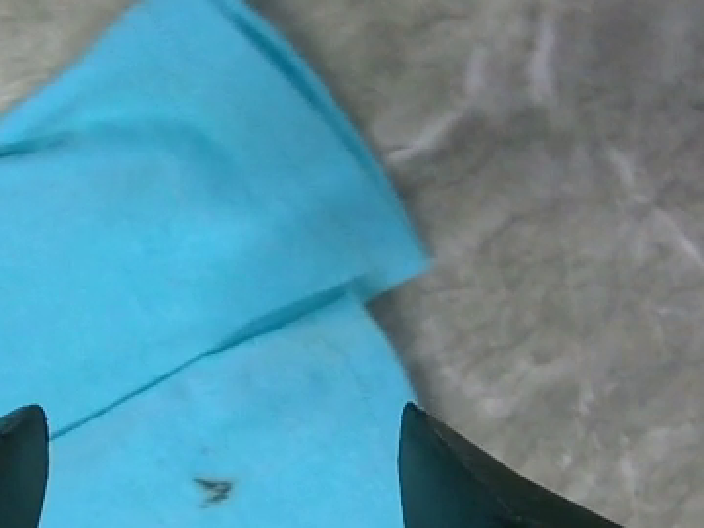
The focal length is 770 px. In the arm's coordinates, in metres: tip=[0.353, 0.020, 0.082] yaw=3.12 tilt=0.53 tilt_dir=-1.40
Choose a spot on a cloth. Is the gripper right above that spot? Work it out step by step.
Cloth: pixel (149, 257)
Spot straight below the gripper: (257, 309)
Offset right in the image ≈ -0.030 m
Offset up in the image ≈ 0.014 m
Image right, in the arm's axes = (cos(yaw), sin(yaw)) = (cos(3.12), sin(3.12)) = (-1.000, 0.022)
Image up, in the arm's axes = (-sin(yaw), cos(yaw)) = (-0.022, -1.000)
Move = offset right × image right + offset up × image up = -0.030 × (-1.000, 0.022) + 0.014 × (-0.022, -1.000) = (0.030, -0.015) m
New position = tip + move = (0.353, 0.020) + (0.030, -0.015) = (0.383, 0.005) m
Length of the move = √(0.030² + (-0.015)²) = 0.034 m
Lined up (within 0.02 m)? 0.034 ≥ 0.02, so no
